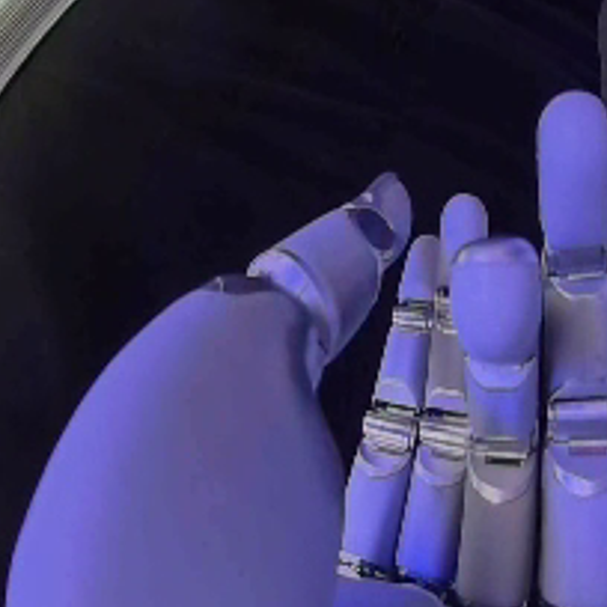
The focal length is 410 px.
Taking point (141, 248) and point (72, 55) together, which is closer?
point (141, 248)

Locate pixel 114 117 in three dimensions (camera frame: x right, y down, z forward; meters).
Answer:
(-0.516, -0.413, 0.998)

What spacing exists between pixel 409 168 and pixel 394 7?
0.511 m

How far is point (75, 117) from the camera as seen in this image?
1.035 meters

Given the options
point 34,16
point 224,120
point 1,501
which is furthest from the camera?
point 34,16

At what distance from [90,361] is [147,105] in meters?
0.575

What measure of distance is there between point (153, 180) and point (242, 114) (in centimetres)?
24.3

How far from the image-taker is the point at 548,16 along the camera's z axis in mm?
980

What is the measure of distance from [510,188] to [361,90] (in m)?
0.389

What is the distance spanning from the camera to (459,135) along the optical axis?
0.829m

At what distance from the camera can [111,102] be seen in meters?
1.028

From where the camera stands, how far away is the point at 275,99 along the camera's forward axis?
928 mm

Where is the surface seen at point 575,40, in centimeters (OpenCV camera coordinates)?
(79.1, -63.8, 93.4)

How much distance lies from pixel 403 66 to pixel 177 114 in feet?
1.880

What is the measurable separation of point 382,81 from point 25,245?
37.06 inches

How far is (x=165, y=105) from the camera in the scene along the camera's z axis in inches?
38.59

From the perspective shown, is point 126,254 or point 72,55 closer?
point 126,254

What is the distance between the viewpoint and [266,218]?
80.3cm

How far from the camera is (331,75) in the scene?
3.080 ft

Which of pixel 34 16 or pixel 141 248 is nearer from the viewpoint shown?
pixel 141 248

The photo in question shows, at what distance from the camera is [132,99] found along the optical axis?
1.014 meters

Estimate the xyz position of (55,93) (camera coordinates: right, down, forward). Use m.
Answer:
(-0.805, -0.557, 1.110)

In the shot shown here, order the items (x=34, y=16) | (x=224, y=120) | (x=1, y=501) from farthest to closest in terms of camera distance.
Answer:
(x=34, y=16) → (x=224, y=120) → (x=1, y=501)
